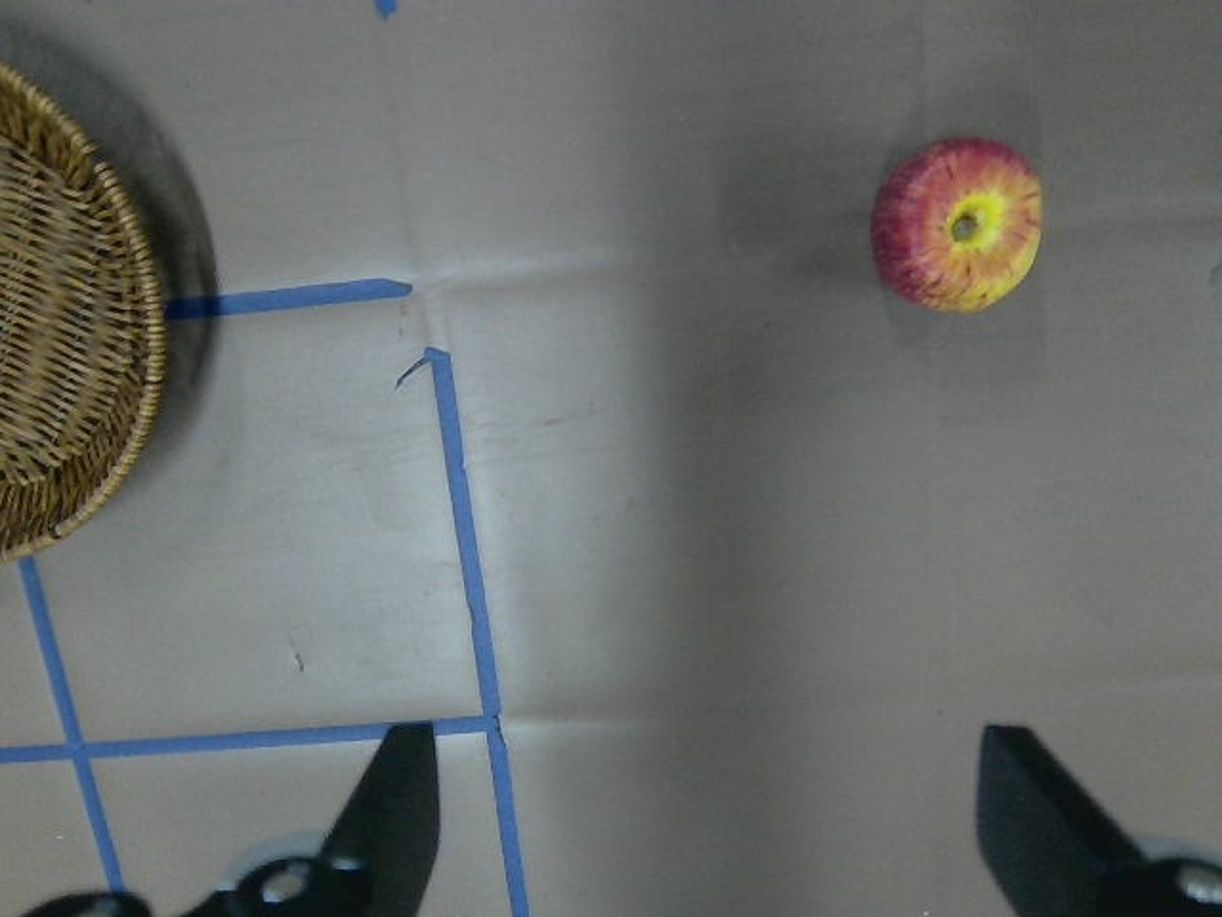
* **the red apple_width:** 6.3 centimetres
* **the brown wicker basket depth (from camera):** 42.6 centimetres
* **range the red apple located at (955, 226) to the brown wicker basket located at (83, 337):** 39.8 centimetres
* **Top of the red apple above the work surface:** 6.6 centimetres
